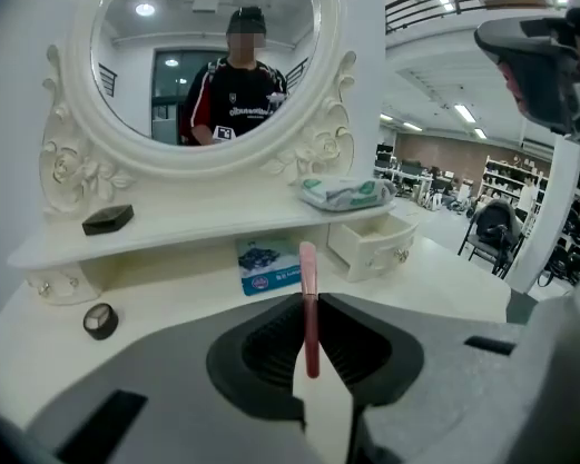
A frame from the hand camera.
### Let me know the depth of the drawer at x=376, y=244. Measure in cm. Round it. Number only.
22

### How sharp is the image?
Somewhat soft and grainy

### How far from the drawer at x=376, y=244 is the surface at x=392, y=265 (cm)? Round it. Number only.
7

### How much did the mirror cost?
I can't tell the mirror's price from the photo.

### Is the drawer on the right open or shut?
The drawer on the right is pulled open.

